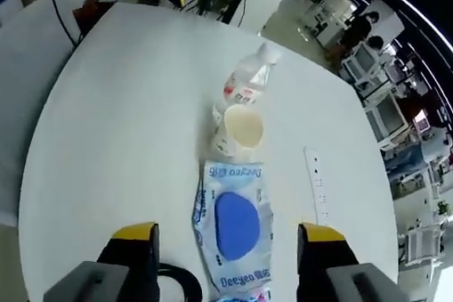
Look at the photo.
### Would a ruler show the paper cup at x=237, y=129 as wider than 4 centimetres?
yes

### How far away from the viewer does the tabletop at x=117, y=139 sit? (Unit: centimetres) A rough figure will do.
Looks like 27 centimetres.

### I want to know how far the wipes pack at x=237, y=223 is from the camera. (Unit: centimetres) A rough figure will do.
The wipes pack at x=237, y=223 sits about 27 centimetres away.

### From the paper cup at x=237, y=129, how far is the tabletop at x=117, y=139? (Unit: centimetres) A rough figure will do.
Around 19 centimetres.

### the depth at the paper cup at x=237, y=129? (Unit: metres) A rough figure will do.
0.27 metres from the camera.

